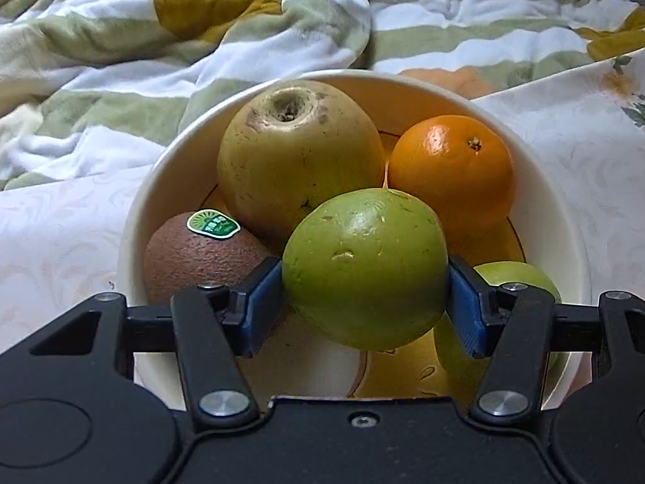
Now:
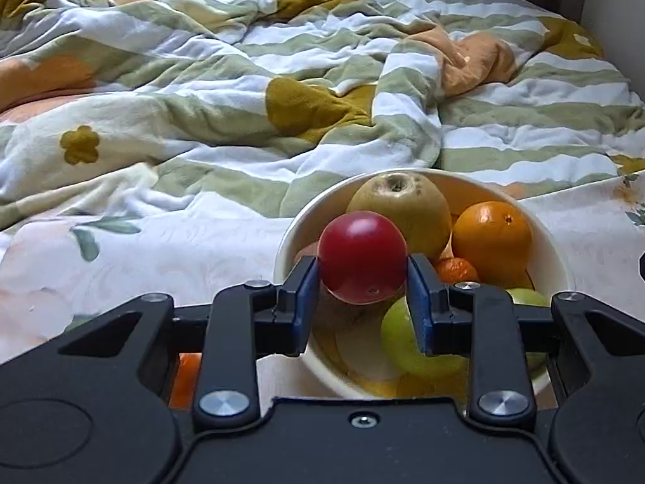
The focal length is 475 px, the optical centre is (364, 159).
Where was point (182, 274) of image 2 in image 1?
[24, 278]
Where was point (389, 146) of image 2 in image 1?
[303, 37]
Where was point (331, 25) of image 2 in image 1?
out of view
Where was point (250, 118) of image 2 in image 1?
[140, 26]
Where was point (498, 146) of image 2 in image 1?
[440, 23]
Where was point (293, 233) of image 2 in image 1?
[142, 207]
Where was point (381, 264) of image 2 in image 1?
moved
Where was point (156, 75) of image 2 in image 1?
out of view
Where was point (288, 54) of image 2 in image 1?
out of view
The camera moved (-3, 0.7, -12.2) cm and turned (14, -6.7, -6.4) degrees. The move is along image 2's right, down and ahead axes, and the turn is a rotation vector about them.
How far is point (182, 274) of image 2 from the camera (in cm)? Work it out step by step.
In image 1: (24, 278)
Lens distortion: too large to triangulate
Depth by eye ~ 31.2 cm
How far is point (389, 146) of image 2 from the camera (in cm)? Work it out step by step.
In image 1: (303, 37)
Lens distortion: small
Without the rotation = (303, 37) rotated by (-14, 6.7, 6.4) degrees = (367, 153)
Parallax in x = 367 - 389 = -22 px
Pixels from centre = 367 - 364 = 3 px
Depth = (focal length * move right - pixels from centre * move ahead) / parallax = (475 * (-3) - 3 * (-12.2)) / (-22) = (-1425 - (-36.6)) / (-22) = -1388.4 / (-22) = 63.1 cm
